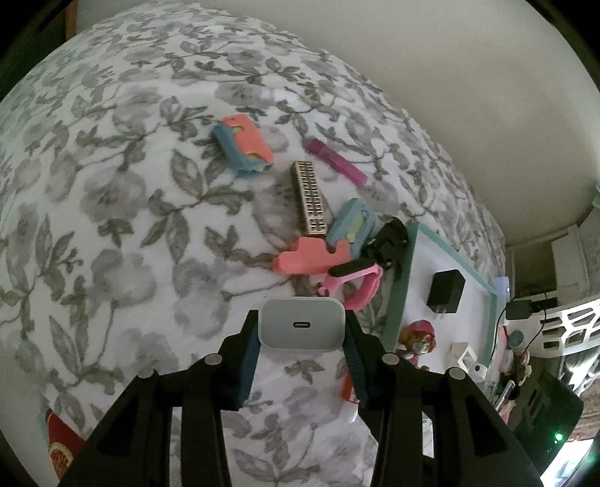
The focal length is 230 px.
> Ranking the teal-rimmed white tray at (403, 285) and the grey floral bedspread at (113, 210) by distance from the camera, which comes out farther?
teal-rimmed white tray
